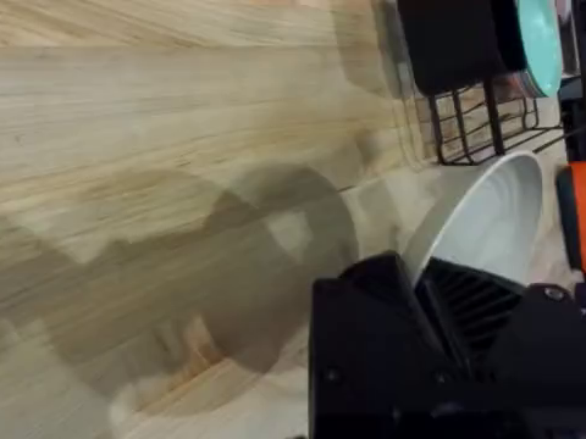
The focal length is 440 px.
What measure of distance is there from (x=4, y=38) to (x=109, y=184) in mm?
95

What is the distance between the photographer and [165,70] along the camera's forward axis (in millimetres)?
313

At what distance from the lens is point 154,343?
296 millimetres

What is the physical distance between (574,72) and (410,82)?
0.531 meters

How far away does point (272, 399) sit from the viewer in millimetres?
360

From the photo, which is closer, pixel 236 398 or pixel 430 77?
pixel 236 398

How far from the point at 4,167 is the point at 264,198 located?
0.592ft

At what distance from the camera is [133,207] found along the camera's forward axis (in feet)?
0.957

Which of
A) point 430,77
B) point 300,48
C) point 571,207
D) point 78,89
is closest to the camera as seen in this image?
point 78,89

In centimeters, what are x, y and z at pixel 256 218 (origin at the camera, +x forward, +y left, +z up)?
(36.1, 2.9, 0.0)

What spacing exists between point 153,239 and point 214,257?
50 millimetres

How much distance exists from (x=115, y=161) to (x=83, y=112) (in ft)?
0.111

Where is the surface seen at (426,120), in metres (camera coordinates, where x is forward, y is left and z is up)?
(0.552, -0.167, 0.124)

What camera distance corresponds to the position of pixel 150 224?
0.299m

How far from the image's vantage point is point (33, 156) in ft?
0.836

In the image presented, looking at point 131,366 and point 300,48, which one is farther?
point 300,48

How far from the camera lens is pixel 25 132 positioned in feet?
0.830

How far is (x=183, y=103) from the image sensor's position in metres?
0.322

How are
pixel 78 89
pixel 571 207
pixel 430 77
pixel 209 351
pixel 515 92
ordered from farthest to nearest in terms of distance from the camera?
pixel 571 207 > pixel 515 92 > pixel 430 77 > pixel 209 351 > pixel 78 89

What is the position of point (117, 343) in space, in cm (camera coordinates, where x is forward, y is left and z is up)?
(28.0, 10.9, -7.7)

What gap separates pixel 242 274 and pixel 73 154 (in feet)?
0.479

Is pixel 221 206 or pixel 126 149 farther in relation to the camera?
pixel 221 206

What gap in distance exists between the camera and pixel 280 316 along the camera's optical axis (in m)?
0.372
